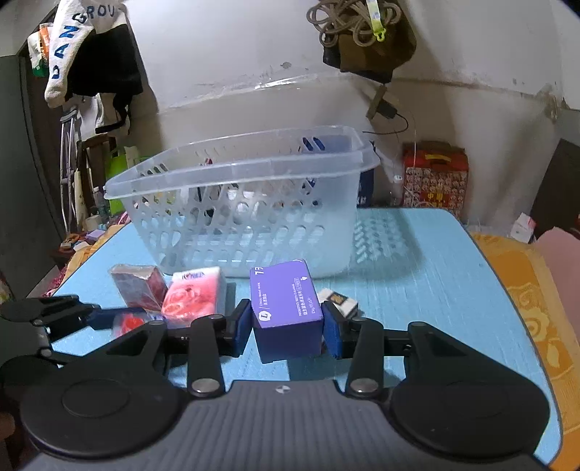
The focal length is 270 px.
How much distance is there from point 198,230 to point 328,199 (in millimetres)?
128

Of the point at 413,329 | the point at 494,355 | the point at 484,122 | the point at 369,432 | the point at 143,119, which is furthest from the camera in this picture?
the point at 143,119

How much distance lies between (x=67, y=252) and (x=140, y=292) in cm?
122.4

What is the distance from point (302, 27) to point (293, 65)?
0.157 metres

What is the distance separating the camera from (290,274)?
0.500 ft

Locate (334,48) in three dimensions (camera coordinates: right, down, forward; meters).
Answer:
(0.131, -0.547, 0.607)

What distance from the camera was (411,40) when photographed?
1.747 ft

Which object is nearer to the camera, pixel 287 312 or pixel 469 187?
pixel 287 312

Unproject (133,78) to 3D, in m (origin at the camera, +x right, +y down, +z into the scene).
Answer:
(-0.667, -0.714, 0.867)

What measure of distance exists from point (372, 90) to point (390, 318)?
0.870 m

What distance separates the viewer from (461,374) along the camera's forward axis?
0.052m

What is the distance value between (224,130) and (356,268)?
36.64 inches

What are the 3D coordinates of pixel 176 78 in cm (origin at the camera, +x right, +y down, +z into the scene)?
(-47.1, -69.7, 92.4)

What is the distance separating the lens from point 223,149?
36.9 centimetres

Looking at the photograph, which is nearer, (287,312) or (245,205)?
(287,312)

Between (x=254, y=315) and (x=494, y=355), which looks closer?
(x=254, y=315)

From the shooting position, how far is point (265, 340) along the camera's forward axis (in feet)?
0.414

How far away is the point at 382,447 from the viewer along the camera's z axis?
3.6 centimetres

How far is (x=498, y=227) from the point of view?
0.907 meters

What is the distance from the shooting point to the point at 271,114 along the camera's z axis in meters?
0.936

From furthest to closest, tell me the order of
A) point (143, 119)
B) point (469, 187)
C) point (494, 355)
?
point (143, 119) > point (469, 187) > point (494, 355)

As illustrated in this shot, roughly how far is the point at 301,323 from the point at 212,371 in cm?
6.6

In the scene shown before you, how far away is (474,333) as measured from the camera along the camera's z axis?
0.582ft
